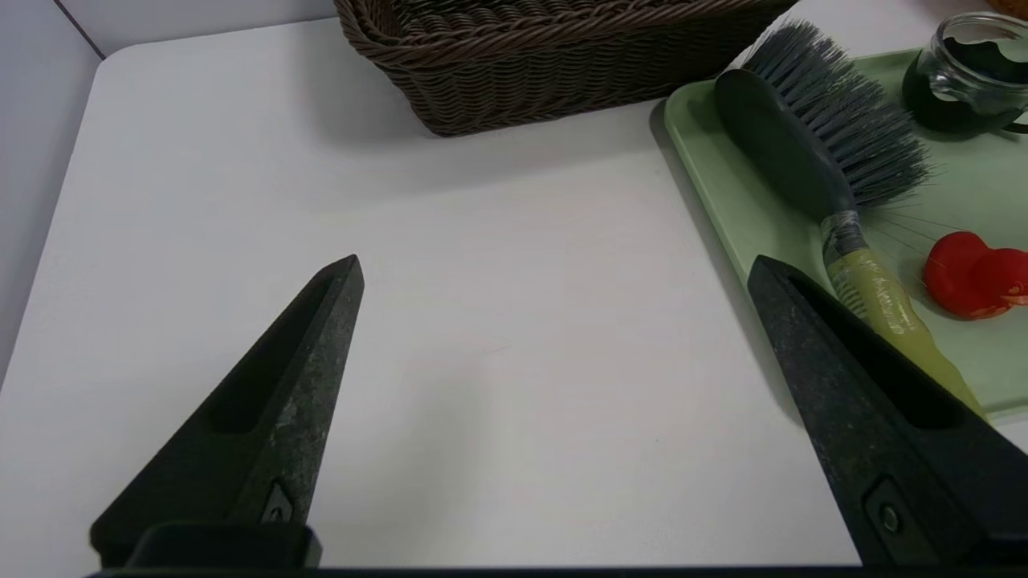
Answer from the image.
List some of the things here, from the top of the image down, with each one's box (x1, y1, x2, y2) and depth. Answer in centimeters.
brown wicker basket: [335, 0, 796, 136], 29.3 cm
glass jar: [903, 12, 1028, 136], 32.8 cm
green cleaning brush: [715, 22, 985, 418], 31.0 cm
green plastic tray: [665, 51, 1028, 418], 33.7 cm
red plastic object: [923, 231, 1028, 320], 28.2 cm

